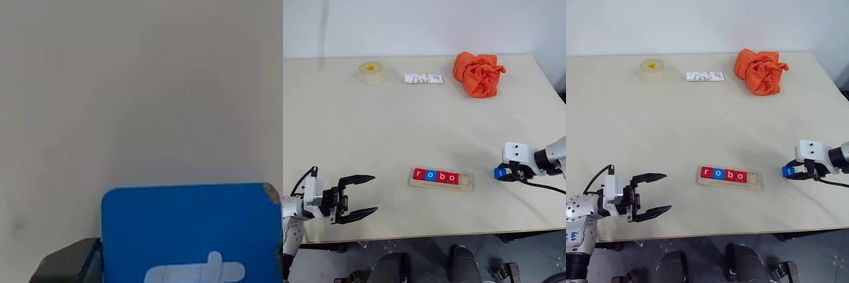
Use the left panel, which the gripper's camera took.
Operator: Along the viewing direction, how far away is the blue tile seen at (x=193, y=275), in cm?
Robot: 9.3
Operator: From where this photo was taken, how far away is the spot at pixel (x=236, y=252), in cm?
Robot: 9.3
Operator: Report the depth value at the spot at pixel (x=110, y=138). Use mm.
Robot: 110
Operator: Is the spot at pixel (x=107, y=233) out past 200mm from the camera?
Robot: No
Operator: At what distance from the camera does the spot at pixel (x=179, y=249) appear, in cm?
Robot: 9.3
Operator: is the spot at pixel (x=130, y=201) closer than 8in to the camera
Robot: Yes
